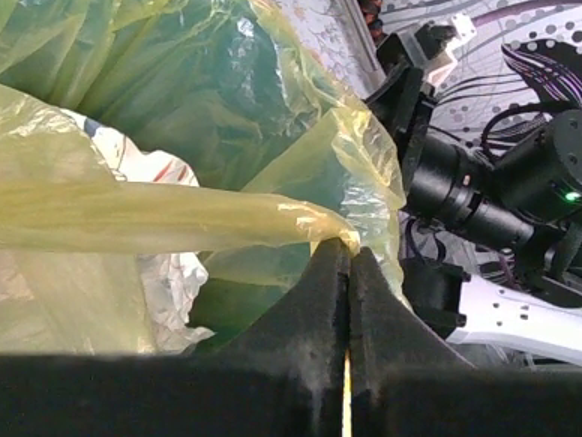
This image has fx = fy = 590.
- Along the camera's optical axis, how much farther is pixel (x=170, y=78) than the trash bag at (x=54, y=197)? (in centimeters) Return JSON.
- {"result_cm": 8.8}
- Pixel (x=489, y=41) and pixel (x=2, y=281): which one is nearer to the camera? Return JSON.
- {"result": "pixel (x=2, y=281)"}
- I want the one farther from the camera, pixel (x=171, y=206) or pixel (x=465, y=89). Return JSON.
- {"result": "pixel (x=465, y=89)"}
